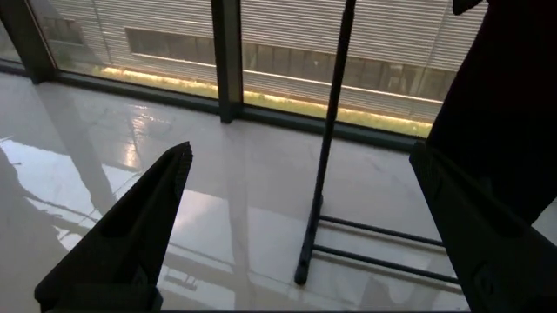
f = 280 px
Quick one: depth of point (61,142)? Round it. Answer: Roughly 1.1 meters.
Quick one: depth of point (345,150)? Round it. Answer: Roughly 1.3 meters.
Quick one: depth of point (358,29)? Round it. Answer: Roughly 1.2 meters.
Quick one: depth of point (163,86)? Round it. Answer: Roughly 1.5 meters.
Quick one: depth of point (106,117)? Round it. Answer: Roughly 1.3 meters.
